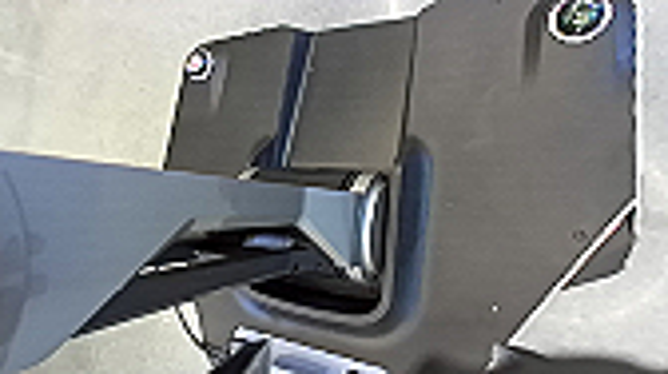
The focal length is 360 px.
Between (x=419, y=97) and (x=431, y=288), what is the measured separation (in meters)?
0.221

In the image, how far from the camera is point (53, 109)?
1.268 m

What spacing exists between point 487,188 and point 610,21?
0.207m

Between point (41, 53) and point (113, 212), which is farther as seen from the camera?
point (41, 53)

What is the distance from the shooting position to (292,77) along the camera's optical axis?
54.7 centimetres

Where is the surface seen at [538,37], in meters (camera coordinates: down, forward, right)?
(-0.163, 0.391, 0.224)

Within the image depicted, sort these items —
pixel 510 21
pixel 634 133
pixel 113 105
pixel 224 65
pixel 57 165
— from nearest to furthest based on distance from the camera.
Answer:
pixel 57 165 < pixel 634 133 < pixel 510 21 < pixel 224 65 < pixel 113 105

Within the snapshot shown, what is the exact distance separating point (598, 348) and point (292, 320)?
1.616 ft

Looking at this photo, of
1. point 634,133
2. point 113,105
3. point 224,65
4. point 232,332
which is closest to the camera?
point 634,133

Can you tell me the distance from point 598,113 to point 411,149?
0.185 metres

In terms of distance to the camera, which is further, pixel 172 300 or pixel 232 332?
pixel 232 332

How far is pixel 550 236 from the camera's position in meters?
0.354

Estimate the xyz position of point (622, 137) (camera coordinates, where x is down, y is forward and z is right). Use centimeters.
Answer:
(-4.8, 34.5, 27.8)

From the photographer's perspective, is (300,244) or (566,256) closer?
(300,244)

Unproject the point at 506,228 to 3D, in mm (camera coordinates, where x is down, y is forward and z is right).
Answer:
(43, 370, 179)

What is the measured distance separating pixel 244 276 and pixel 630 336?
622 millimetres

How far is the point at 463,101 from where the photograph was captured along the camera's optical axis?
410 millimetres

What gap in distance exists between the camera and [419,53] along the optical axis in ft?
1.452

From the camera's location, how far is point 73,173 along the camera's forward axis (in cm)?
13.8

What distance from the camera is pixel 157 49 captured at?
1053 mm

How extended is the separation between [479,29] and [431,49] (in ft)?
0.185

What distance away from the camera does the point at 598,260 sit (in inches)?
14.27

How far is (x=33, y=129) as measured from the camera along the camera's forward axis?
1319 millimetres
